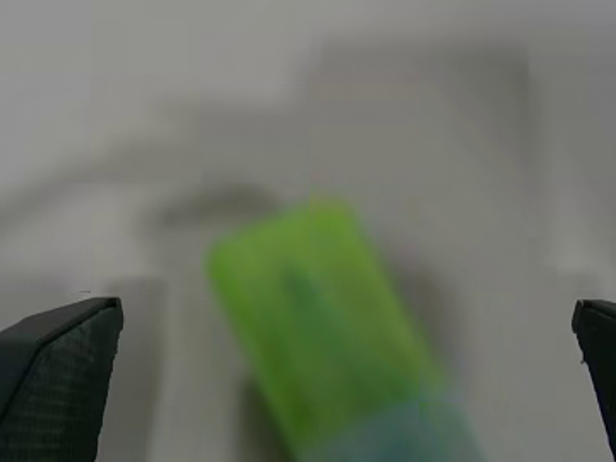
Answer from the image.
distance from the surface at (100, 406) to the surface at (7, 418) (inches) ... 1
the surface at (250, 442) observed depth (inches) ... 4
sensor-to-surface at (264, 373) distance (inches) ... 4
